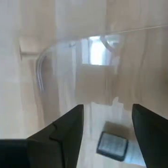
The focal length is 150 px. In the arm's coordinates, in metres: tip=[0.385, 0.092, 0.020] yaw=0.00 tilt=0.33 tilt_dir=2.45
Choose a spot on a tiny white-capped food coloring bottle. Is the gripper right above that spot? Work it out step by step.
Tiny white-capped food coloring bottle: pixel (112, 145)
Going straight down, the gripper lands at: (114, 103)
Gap right in the image ≈ 0.000 m
Gap up in the image ≈ -0.037 m
Image right, in the arm's axes = (cos(yaw), sin(yaw)) = (cos(0.00), sin(0.00)) = (1.000, 0.000)
Image up, in the arm's axes = (-sin(yaw), cos(yaw)) = (0.000, 1.000)
Move = gap right × image right + gap up × image up = 0.000 × (1.000, 0.000) + (-0.037) × (0.000, 1.000) = (0.000, -0.037) m
New position = tip + move = (0.385, 0.092) + (0.000, -0.037) = (0.385, 0.055) m
Length of the move = √(0.000² + (-0.037)²) = 0.037 m
Lined up (within 0.02 m)? 0.037 ≥ 0.02, so no
